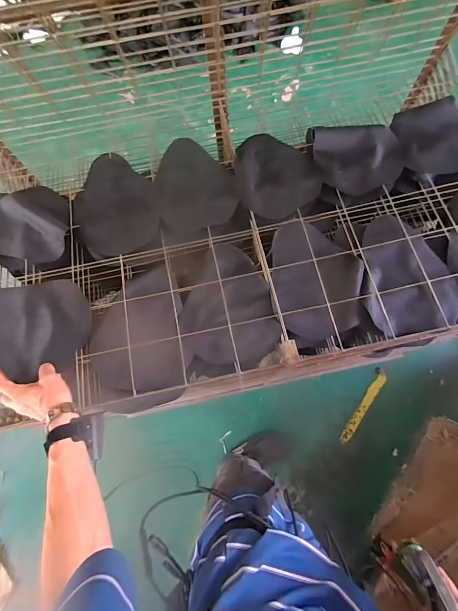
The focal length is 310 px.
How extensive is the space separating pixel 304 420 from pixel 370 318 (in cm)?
97.6

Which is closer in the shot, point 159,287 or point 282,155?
point 159,287

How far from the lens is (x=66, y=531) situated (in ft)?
1.322

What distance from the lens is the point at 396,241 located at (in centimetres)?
65.4

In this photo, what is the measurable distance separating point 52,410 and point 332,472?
4.160 ft

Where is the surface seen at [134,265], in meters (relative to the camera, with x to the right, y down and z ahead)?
(-0.208, -0.091, 0.663)

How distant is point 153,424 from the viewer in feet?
4.437

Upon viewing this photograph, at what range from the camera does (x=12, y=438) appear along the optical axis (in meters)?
1.570

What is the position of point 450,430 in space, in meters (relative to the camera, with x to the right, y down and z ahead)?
(0.958, 0.527, 1.400)

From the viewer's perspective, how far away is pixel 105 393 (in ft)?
2.064

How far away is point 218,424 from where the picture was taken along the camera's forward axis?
4.776ft

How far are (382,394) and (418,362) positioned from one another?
0.783ft

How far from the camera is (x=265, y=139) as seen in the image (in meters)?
0.729

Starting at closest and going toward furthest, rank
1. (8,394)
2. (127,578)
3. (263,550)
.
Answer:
(127,578) → (263,550) → (8,394)

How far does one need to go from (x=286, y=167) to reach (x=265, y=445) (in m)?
1.209

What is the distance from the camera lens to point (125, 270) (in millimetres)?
664

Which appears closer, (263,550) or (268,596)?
(268,596)

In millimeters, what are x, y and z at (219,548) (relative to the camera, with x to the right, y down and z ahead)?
(-13, 309, 434)

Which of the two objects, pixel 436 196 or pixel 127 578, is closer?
pixel 127 578

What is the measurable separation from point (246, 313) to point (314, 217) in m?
0.267

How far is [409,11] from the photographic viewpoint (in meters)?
0.625

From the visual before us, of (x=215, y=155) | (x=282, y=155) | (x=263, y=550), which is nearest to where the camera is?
(x=263, y=550)

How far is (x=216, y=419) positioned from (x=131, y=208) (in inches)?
42.50
